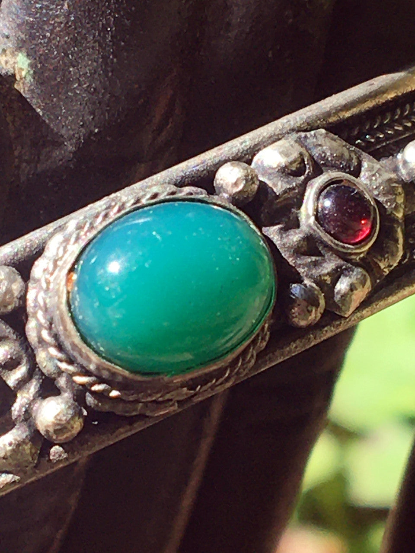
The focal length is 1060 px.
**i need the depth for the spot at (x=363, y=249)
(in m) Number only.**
0.073

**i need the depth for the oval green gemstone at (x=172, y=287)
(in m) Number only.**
0.066

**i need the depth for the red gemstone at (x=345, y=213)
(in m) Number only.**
0.071

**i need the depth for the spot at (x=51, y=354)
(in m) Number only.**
0.069

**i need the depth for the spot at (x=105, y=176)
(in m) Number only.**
0.077

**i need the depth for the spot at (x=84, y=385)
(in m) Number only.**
0.069

